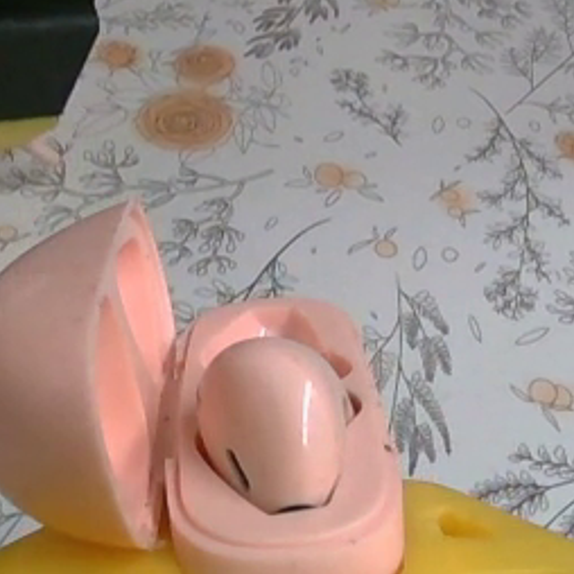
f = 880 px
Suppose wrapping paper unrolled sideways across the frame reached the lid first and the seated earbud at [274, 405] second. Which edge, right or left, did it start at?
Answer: left
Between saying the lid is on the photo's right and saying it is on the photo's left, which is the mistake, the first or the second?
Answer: the first
